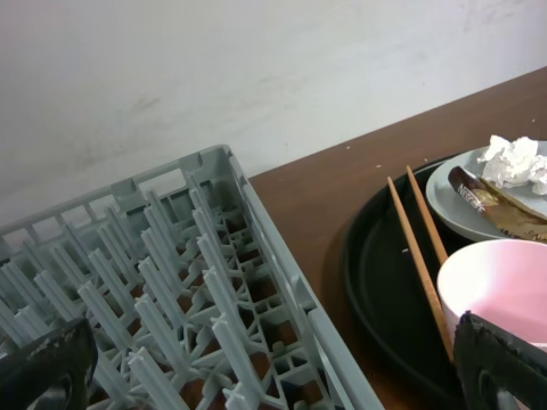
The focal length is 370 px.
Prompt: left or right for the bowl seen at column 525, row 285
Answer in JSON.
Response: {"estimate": "right"}

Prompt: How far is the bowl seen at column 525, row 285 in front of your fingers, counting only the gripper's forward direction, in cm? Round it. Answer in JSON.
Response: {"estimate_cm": 10}

